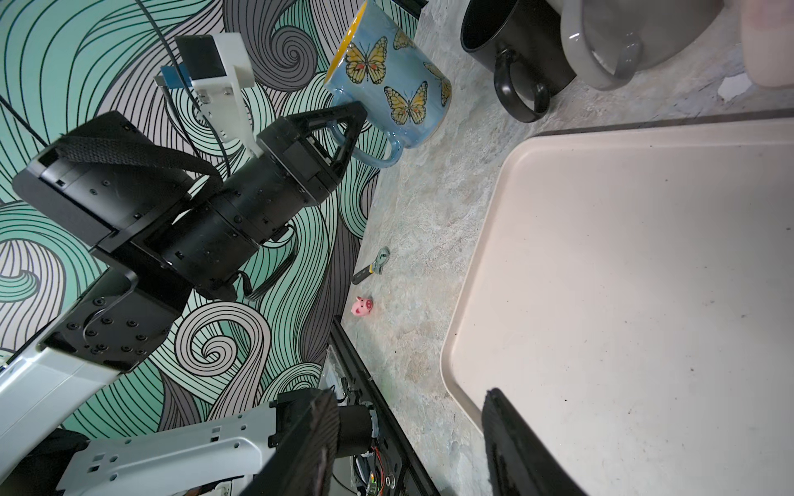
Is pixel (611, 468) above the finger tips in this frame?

No.

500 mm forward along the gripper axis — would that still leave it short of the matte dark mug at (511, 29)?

No.

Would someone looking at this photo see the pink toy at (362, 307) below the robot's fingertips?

No.

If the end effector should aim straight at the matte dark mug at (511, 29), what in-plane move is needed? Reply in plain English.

You'd go 87 mm right and 134 mm up.

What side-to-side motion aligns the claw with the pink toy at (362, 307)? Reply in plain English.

Roughly 83 mm left.

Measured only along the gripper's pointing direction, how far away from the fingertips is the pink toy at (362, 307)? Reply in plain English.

The pink toy at (362, 307): 363 mm.

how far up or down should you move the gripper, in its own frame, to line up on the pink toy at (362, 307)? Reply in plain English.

It's 247 mm down in the gripper's frame.

